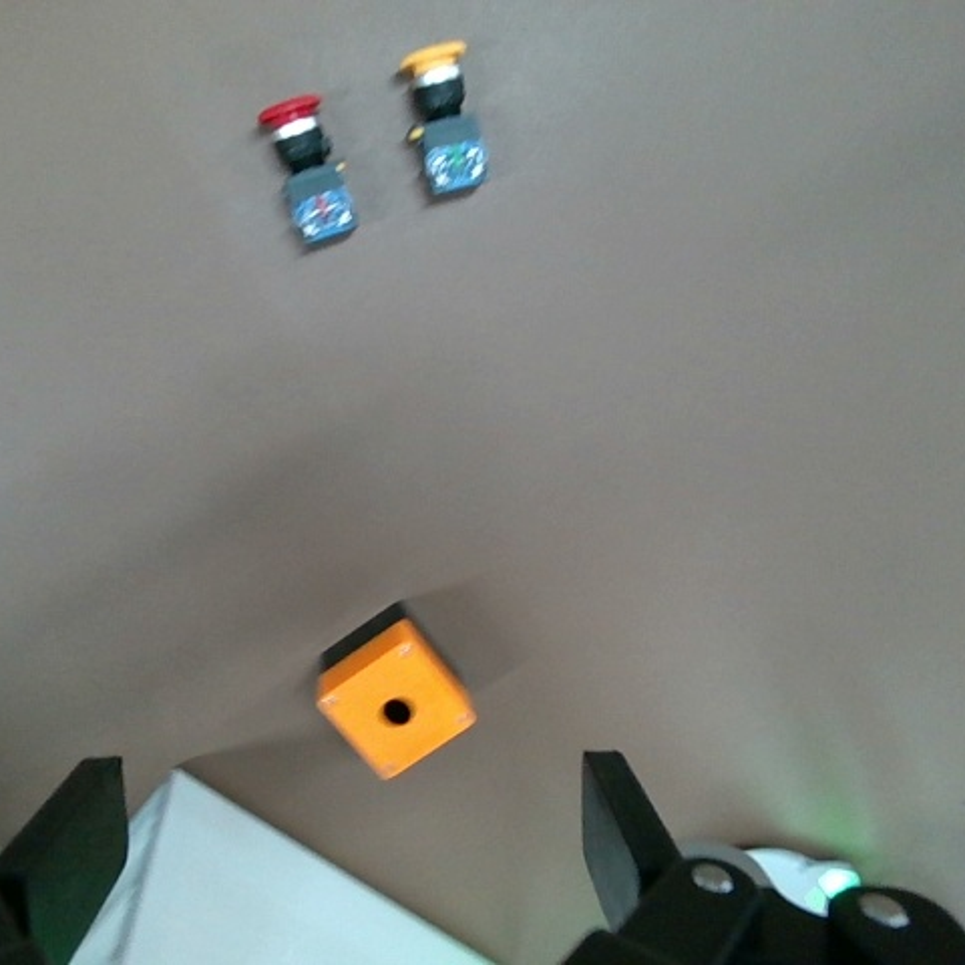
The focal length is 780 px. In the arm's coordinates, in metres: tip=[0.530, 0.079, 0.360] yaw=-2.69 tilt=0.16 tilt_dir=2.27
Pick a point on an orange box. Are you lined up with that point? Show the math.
Orange box: at (393, 698)
Going straight down, the gripper lands at: (359, 425)
Offset right in the image ≈ 0.018 m
Offset up in the image ≈ -0.174 m
Image right, in the arm's axes = (cos(yaw), sin(yaw)) = (cos(-2.69), sin(-2.69)) = (-0.900, -0.436)
Image up, in the arm's axes = (-sin(yaw), cos(yaw)) = (0.436, -0.900)
Move = offset right · image right + offset up · image up = 0.018 · (-0.900, -0.436) + (-0.174) · (0.436, -0.900) = (-0.092, 0.149) m
New position = tip + move = (0.530, 0.079) + (-0.092, 0.149) = (0.438, 0.228) m
Distance to move = √((-0.092)² + 0.149²) = 0.175 m
Lined up (within 0.02 m)? 0.175 ≥ 0.02, so no
